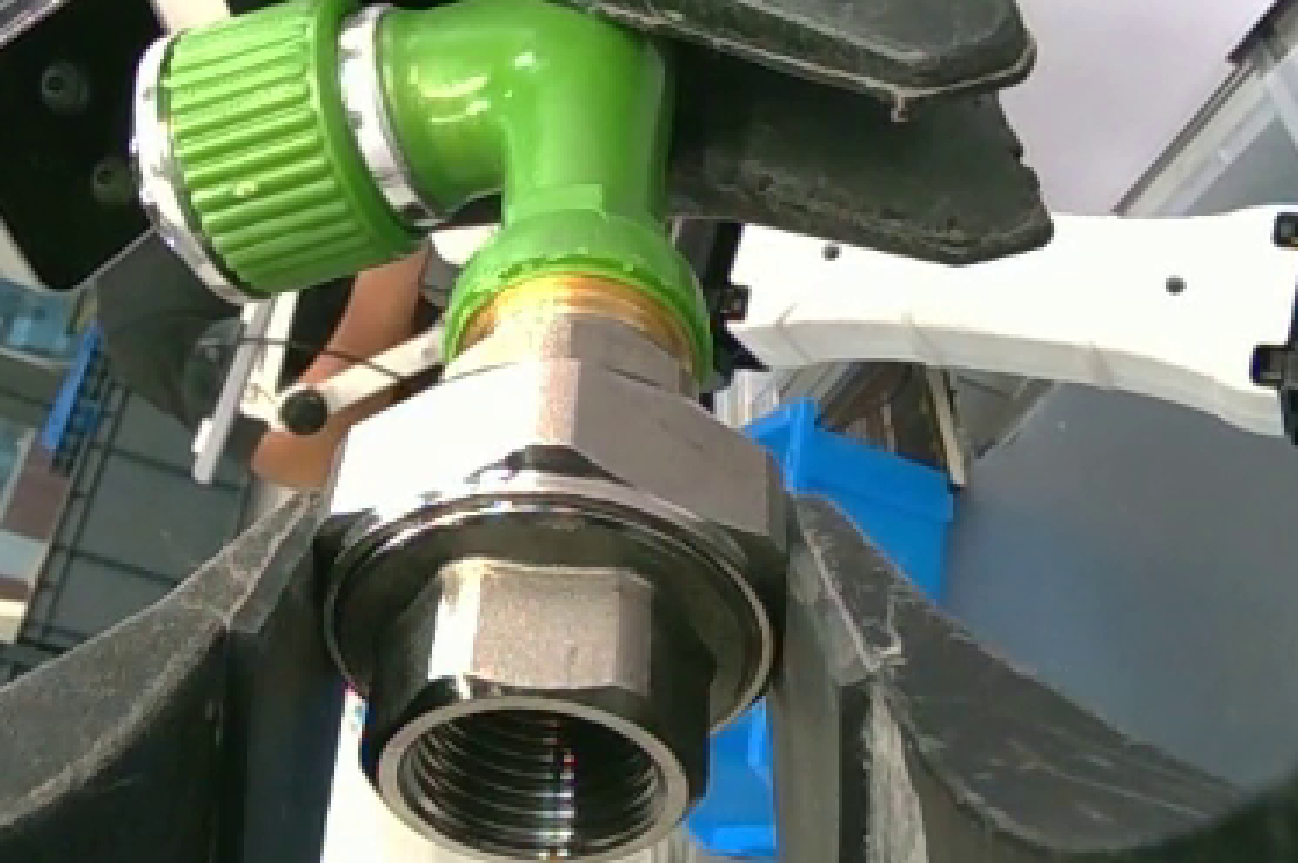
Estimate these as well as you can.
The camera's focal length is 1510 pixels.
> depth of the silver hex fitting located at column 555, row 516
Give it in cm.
Approximately 11.7 centimetres
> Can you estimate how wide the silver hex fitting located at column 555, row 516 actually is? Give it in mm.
Approximately 34 millimetres
